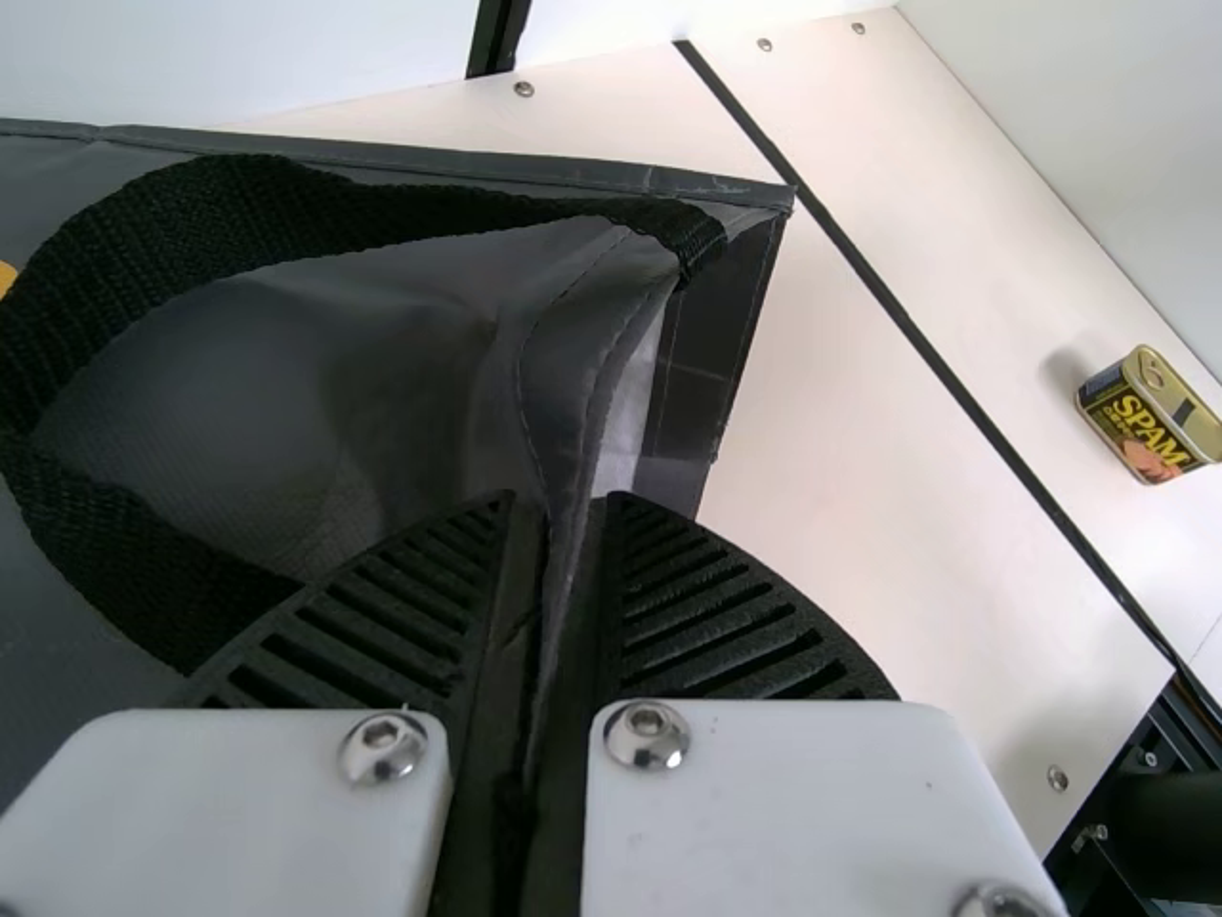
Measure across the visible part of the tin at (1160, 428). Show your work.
True span ~ 9.4 cm
Edges: (1108, 367), (1195, 469)
Span in pixels = sqrt((1195 - 1108)**2 + (469 - 367)**2) = 134 px
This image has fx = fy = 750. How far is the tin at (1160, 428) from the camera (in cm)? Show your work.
Distance = focal length * true span / span in pixels = 750 * 9.4 / 134 = 52.6 cm
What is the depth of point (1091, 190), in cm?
68.8
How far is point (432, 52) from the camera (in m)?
0.473
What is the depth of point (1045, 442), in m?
0.551
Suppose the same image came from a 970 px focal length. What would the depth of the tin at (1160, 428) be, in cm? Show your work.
Distance = focal length * true span / span in pixels = 970 * 9.4 / 134 = 68.0 cm
